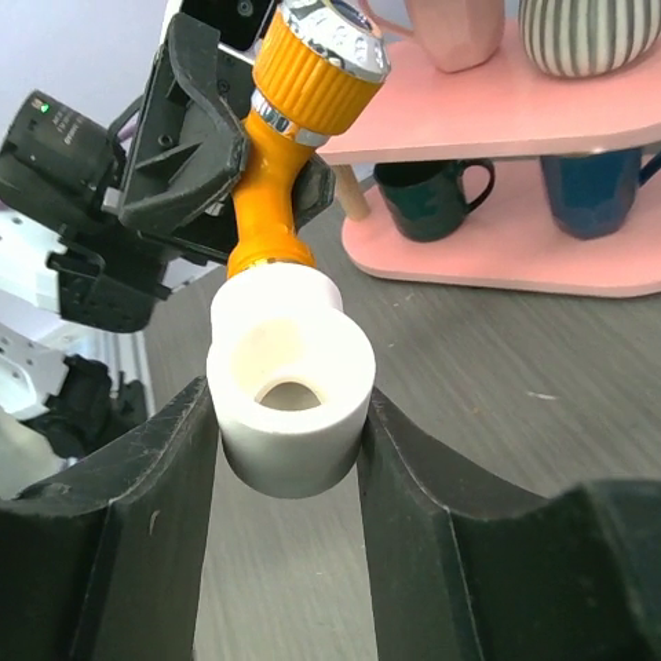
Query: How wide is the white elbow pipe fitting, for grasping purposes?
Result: 35 millimetres
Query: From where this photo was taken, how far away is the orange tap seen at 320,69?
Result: 153 millimetres
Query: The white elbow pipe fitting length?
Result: 58 millimetres
